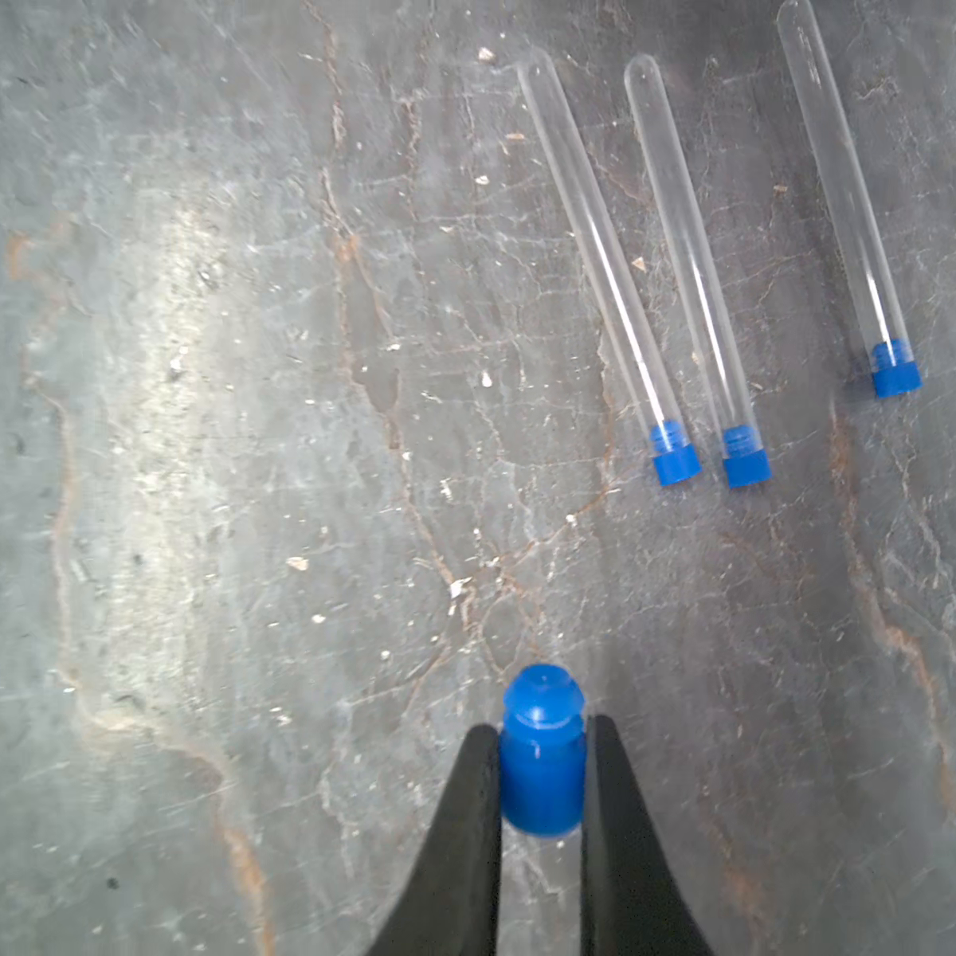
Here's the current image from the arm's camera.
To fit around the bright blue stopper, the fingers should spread 1.4 centimeters.
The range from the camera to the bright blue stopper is 8.8 centimeters.
